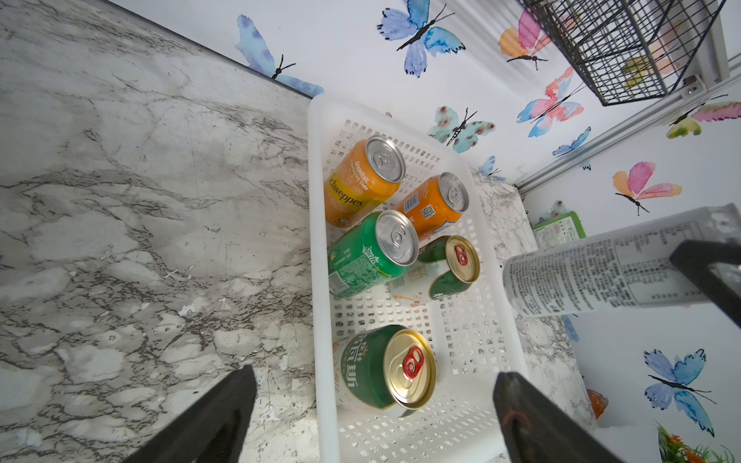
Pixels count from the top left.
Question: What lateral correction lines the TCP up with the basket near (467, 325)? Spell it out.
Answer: Five inches right.

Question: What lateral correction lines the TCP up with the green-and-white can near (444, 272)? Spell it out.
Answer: Three inches right.

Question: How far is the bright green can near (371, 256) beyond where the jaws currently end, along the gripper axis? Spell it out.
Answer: Five inches.

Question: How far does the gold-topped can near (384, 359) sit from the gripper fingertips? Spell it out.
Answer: Four inches.

